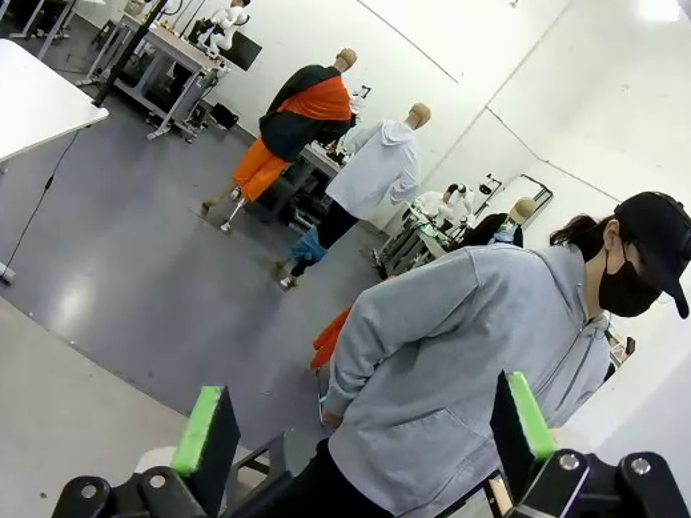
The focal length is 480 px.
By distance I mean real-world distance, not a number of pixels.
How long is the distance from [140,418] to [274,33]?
201.61 inches

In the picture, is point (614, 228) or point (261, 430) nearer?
point (614, 228)

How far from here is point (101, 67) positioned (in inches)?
167.15

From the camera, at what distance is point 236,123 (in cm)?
599.1

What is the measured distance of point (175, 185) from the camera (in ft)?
12.014

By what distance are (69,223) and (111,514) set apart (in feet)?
9.025

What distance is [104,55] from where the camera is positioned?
429.8 centimetres

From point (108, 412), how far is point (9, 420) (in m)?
0.420

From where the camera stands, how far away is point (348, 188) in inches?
132.23

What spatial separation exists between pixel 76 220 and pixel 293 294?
1.677 metres

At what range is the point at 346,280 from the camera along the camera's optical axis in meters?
4.534

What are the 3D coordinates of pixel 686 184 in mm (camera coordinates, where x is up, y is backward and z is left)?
(543, -3004, -2606)

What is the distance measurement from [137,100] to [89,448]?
3761 millimetres

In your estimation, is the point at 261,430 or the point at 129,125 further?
the point at 129,125

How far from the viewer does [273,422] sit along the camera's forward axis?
2.285 m

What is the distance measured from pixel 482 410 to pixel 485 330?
0.504ft

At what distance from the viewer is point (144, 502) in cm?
8.7

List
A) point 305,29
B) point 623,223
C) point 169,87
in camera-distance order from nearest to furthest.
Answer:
point 623,223 → point 169,87 → point 305,29

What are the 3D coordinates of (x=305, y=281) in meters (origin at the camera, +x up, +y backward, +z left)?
(-0.184, -3.892, 0.322)

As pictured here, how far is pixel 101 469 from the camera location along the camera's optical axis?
1418mm

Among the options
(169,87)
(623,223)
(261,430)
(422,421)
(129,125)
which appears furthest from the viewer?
(169,87)

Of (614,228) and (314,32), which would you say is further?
(314,32)

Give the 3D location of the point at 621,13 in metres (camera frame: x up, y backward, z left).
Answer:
(3.174, -5.038, -3.668)
